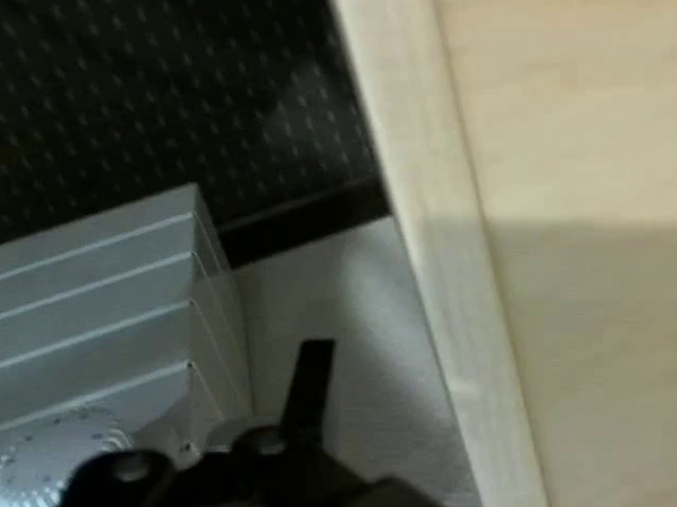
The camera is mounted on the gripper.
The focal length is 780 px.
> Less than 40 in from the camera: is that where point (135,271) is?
yes
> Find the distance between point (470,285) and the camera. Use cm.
about 18.5 cm
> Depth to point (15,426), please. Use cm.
about 47.5 cm
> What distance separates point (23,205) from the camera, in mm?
about 897 mm
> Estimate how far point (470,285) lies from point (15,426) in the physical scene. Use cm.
about 37.7 cm
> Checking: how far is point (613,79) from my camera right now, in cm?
about 17.1 cm
